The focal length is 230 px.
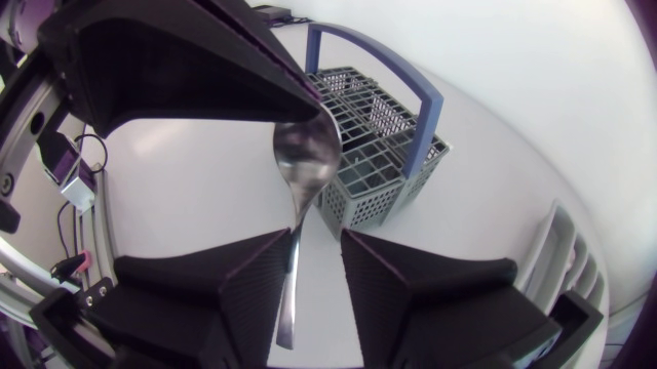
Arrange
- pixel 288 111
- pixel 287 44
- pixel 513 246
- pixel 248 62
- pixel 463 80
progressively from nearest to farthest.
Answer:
pixel 248 62 < pixel 288 111 < pixel 513 246 < pixel 463 80 < pixel 287 44

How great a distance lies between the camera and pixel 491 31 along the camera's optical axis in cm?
39.6

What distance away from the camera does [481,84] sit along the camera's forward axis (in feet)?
1.675

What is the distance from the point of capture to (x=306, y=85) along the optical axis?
81mm

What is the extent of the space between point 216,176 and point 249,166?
0.061 m

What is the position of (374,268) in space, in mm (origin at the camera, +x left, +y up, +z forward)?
(-16, -28, 64)

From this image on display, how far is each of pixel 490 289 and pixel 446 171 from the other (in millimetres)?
398

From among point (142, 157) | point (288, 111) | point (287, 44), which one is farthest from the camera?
point (287, 44)

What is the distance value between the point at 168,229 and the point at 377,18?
83.3cm

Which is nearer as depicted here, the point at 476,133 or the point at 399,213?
the point at 399,213

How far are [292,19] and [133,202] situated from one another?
3.082 ft

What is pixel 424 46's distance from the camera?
23.39 inches

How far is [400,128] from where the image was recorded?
0.884 ft

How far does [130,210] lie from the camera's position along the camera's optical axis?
0.314 meters

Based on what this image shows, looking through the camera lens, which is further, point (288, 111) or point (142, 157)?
point (142, 157)

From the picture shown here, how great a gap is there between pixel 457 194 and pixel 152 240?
50.7cm

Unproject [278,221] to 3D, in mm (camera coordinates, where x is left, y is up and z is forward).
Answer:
(56, -69, 319)

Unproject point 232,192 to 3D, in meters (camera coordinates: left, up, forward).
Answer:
(0.135, -0.030, 0.347)

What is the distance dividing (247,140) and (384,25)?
2.010ft

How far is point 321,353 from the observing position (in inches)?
8.35

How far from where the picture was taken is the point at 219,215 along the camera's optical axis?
1.053ft

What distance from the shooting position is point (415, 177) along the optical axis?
237 mm
